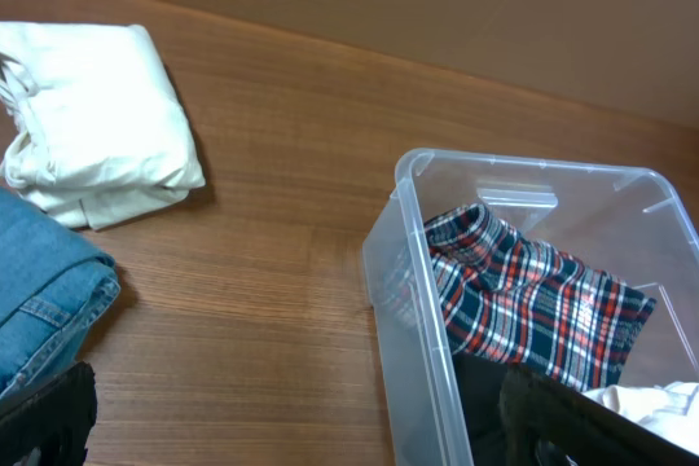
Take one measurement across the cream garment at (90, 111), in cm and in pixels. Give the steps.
Real size: about 13.9 cm
Edge pixels: (18, 131), (174, 88)
Size in pixels = sqrt((174 - 18)^2 + (131 - 88)^2) = 162 px
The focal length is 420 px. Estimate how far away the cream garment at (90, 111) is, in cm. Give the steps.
Distance = focal length * real size / size in pixels = 420 * 13.9 / 162 = 36.0 cm
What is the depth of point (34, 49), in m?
0.357
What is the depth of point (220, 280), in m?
0.387
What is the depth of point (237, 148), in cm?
45.2
